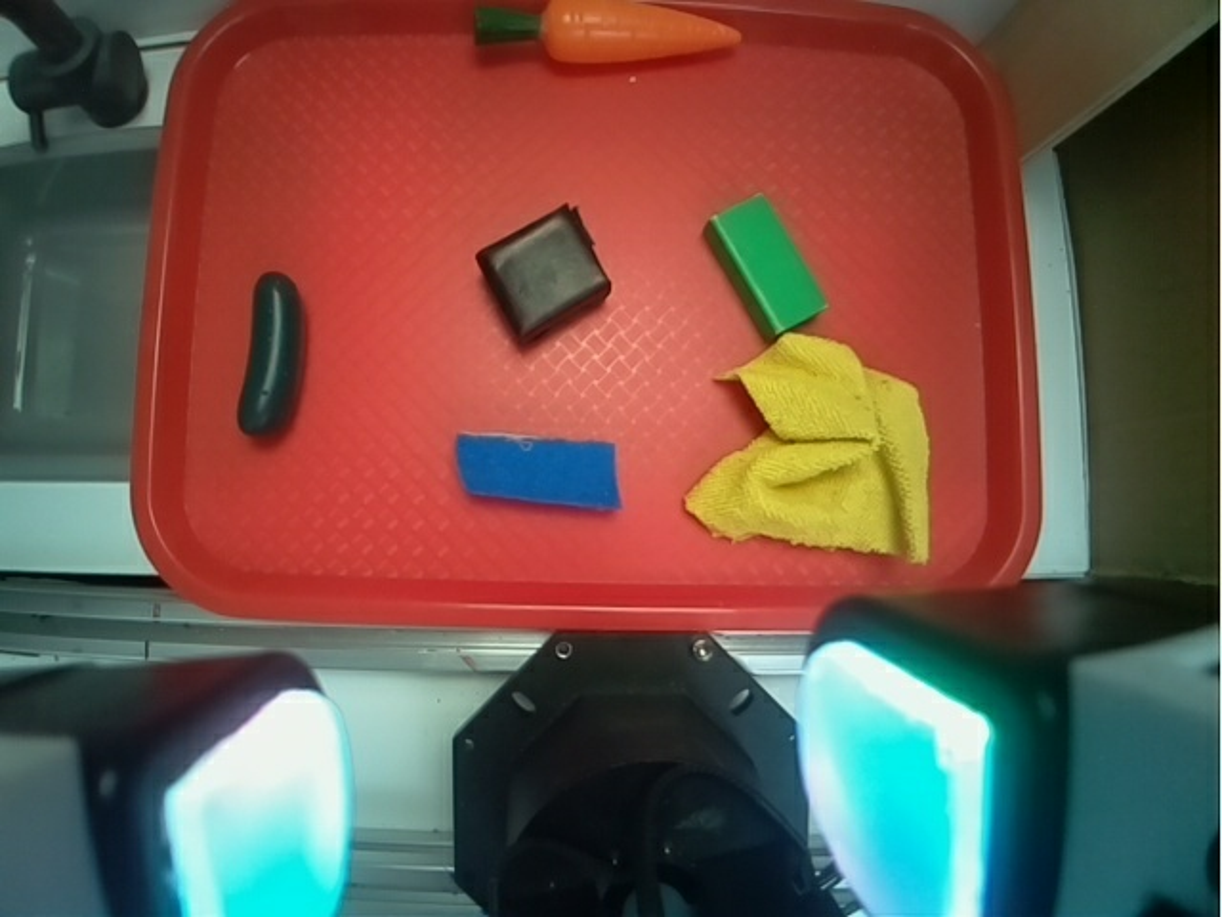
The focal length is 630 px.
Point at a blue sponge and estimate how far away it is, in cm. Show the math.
Position in the image: (537, 472)
Edges: (457, 467), (617, 478)
Apparent size = sqrt((617 - 457)^2 + (478 - 467)^2) = 160 px
Actual size: about 7.1 cm
Depth = focal length * actual size / apparent size = 630 * 7.1 / 160 = 28.0 cm
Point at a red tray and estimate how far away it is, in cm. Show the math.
Position in the image: (384, 554)
Edges: (144, 316), (1030, 316)
Apparent size = 1030 - 144 = 886 px
Actual size: about 41.7 cm
Depth = focal length * actual size / apparent size = 630 * 41.7 / 886 = 29.7 cm
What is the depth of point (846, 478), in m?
0.283
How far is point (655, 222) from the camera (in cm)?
29.7
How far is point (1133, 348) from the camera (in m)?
0.280
